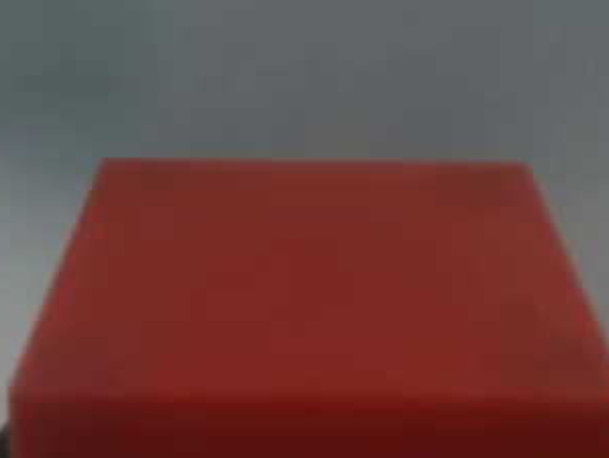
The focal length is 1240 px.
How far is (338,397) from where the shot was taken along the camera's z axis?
0.09m

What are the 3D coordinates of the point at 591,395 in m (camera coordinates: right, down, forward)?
(0.020, 0.012, 0.090)

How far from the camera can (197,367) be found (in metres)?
0.09

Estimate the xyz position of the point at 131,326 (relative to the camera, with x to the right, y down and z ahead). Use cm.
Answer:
(-1.3, 0.7, 9.5)

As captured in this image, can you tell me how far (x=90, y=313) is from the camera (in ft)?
0.32

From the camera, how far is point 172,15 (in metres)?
0.15

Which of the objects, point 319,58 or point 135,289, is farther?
point 319,58

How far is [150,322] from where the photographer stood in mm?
96

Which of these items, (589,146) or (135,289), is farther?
(589,146)

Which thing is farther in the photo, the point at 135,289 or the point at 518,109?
the point at 518,109

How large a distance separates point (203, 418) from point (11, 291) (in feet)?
0.30

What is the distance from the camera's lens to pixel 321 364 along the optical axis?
0.297ft

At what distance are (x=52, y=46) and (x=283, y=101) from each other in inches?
1.17

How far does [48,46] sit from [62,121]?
0.01 meters

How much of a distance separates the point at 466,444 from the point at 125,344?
0.084ft

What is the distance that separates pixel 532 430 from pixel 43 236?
0.314 feet

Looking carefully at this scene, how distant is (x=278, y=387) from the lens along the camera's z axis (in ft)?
0.29

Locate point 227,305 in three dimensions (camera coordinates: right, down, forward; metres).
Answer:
(-0.006, 0.006, 0.098)

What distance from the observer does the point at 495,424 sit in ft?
0.29

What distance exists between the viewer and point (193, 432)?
88 mm

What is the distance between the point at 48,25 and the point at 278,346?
0.07 m
